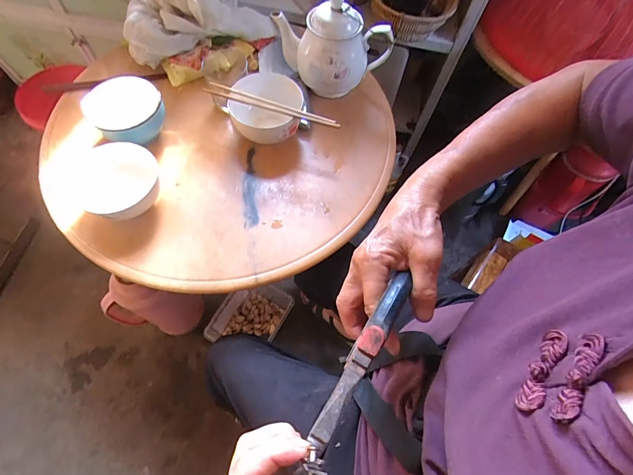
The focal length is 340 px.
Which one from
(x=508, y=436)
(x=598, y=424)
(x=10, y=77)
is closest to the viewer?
(x=598, y=424)

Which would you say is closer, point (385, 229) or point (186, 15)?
point (385, 229)

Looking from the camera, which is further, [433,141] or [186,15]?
[433,141]

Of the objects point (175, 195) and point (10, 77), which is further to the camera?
point (10, 77)

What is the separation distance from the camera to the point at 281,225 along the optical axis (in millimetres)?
550

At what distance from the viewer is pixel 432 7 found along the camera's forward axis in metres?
0.777

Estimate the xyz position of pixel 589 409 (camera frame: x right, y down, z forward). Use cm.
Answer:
(13.7, 8.6, 17.2)

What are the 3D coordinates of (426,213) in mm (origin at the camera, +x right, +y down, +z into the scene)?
(88, -19, 274)

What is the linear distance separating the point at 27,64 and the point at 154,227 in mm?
928

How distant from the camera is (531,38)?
70.9 cm

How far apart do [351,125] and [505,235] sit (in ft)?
2.527

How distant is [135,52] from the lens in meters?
0.614

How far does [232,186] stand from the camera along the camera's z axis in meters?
0.564

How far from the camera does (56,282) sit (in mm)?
935

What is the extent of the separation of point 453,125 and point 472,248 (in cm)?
40.5

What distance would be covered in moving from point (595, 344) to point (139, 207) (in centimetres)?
53.6

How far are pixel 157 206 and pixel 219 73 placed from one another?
27.2cm

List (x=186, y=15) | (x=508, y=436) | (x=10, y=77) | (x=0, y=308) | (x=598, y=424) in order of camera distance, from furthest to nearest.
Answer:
(x=10, y=77)
(x=0, y=308)
(x=186, y=15)
(x=508, y=436)
(x=598, y=424)

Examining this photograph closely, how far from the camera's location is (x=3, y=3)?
2.832ft

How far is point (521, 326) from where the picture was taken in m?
0.238

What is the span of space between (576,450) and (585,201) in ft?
3.130

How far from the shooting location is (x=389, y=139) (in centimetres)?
62.2

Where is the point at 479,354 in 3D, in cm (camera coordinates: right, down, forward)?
(12.1, 8.7, 25.2)
